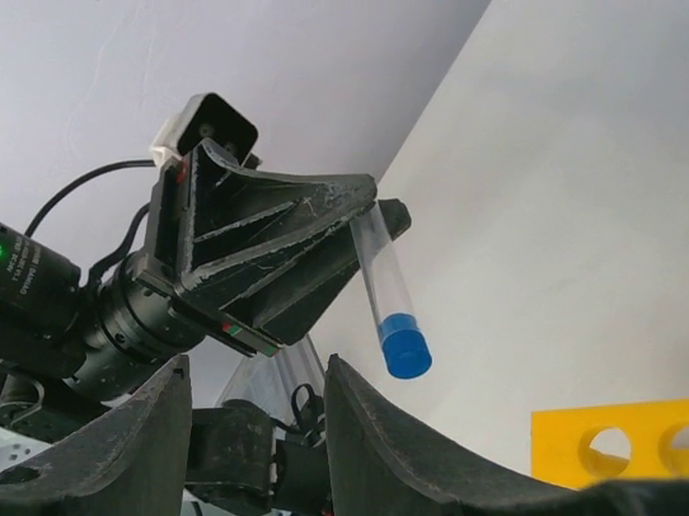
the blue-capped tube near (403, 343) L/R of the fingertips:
right
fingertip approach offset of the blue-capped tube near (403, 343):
0.6 cm
